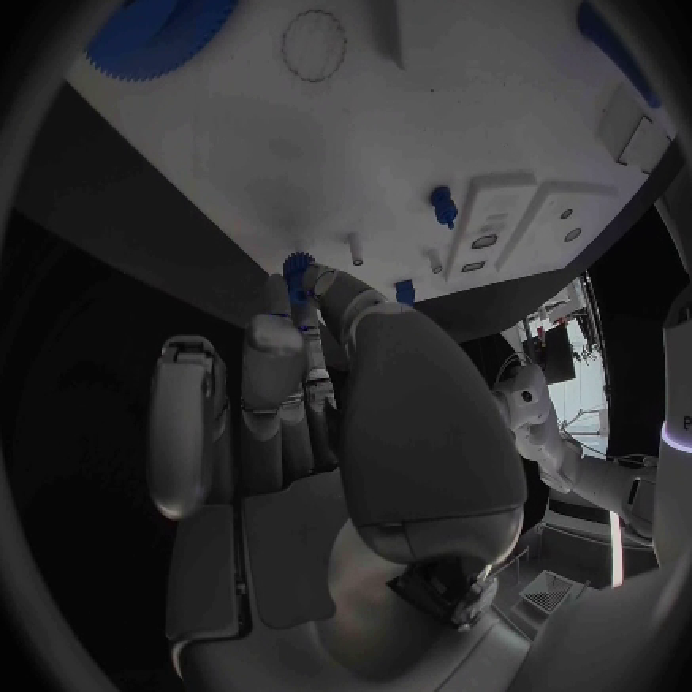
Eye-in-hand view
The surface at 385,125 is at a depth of 3.1in.
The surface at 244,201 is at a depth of 4.1in.
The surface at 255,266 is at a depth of 6.5in.
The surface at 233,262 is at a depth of 6.0in.
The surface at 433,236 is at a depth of 6.1in.
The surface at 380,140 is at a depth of 3.3in.
